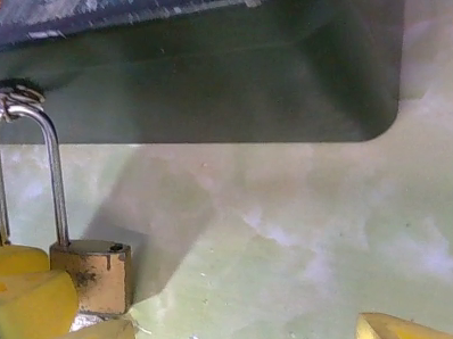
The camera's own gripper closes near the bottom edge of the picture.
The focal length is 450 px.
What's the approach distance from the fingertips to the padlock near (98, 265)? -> Around 65 mm forward.
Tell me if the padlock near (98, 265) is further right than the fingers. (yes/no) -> No.
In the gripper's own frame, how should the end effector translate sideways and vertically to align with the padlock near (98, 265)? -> The gripper should go 53 mm left and 31 mm down.
